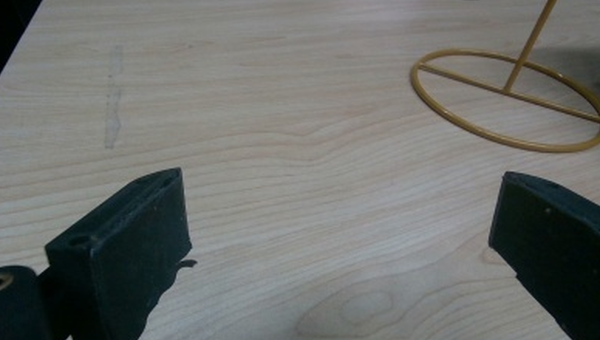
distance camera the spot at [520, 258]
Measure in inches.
3.2 inches
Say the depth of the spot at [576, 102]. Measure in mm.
282 millimeters
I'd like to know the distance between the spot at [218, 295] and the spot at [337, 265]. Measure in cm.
5.5 centimeters
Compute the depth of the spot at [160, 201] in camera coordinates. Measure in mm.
79 millimeters
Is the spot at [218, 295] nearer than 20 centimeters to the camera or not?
Yes
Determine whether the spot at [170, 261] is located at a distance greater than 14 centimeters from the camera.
No
